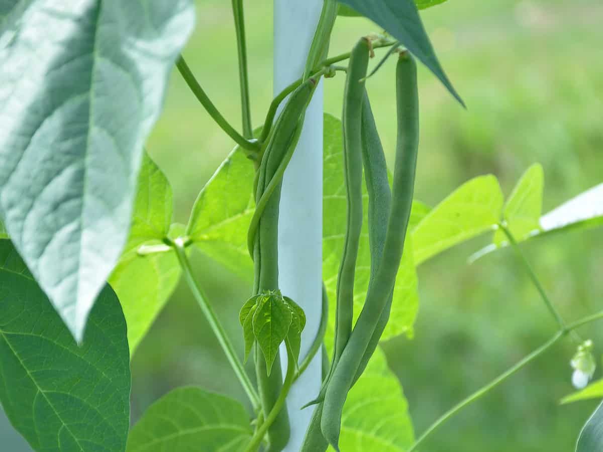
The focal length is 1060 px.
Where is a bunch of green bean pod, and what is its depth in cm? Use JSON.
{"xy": [350, 192], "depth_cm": 31.8}
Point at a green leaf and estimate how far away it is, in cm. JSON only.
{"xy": [337, 243], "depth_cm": 43.1}
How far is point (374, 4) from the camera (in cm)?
27.5
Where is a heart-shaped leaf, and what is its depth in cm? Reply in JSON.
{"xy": [271, 325], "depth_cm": 34.9}
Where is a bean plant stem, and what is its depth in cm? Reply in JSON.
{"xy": [214, 323], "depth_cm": 42.0}
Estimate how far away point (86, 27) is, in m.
0.263
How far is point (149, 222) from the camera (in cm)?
42.4
